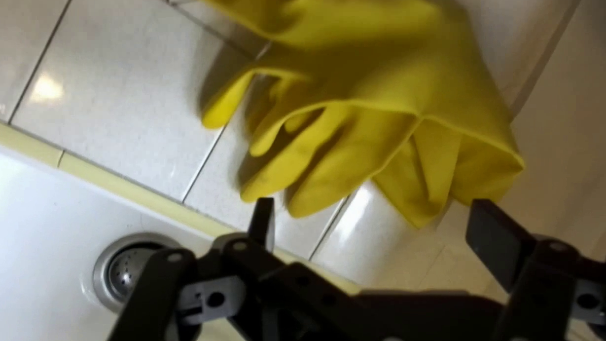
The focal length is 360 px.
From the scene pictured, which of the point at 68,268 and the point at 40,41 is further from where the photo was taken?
the point at 68,268

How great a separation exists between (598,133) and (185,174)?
1.156 ft

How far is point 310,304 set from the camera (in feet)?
0.271

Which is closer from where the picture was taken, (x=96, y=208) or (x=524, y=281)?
(x=524, y=281)

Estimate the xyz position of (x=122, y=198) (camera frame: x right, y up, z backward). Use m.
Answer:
(-0.128, -0.020, -0.257)

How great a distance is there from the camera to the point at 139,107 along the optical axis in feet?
0.779

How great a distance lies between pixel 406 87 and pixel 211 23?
0.133 m

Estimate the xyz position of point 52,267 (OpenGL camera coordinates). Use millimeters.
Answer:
(-290, -112, -418)

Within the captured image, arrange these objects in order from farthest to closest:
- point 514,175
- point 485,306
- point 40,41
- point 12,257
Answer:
point 12,257
point 514,175
point 40,41
point 485,306

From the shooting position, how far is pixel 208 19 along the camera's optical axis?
0.235 meters

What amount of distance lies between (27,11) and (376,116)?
0.218 metres

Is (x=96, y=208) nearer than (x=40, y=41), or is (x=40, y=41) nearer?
(x=40, y=41)

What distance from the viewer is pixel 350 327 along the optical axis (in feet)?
0.240

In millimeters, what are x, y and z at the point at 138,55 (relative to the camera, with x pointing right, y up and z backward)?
(-104, 73, -230)

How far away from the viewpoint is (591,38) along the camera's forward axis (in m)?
0.310

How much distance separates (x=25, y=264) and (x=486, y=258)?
1.554ft

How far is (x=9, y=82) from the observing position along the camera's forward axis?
0.707ft

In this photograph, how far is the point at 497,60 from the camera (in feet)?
0.957

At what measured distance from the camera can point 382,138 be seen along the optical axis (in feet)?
0.803

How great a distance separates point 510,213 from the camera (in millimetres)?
320

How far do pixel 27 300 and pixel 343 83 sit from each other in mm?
445

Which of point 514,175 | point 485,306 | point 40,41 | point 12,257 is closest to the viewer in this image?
point 485,306

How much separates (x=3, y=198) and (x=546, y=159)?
535 mm
